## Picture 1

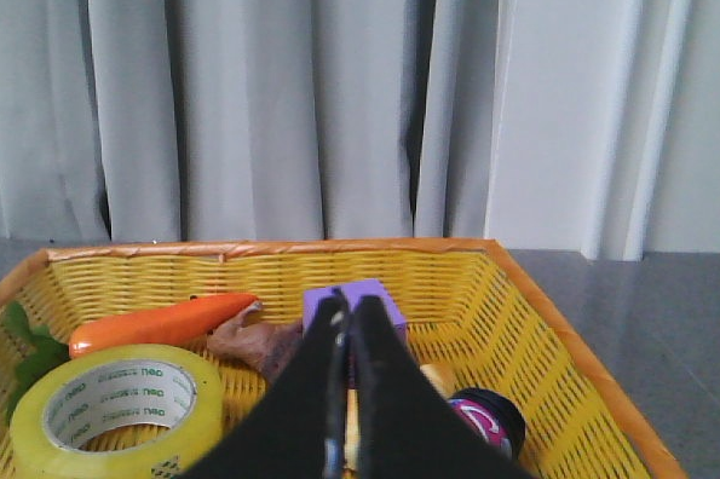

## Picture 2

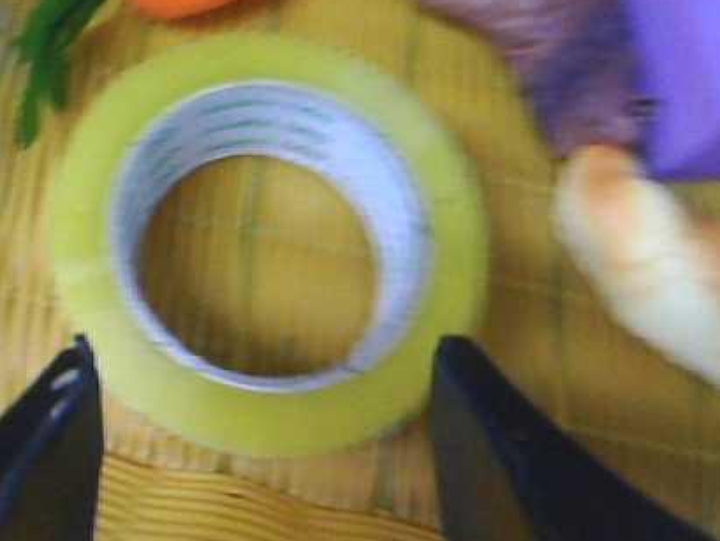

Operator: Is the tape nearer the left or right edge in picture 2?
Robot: left
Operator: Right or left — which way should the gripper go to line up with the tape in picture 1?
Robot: left
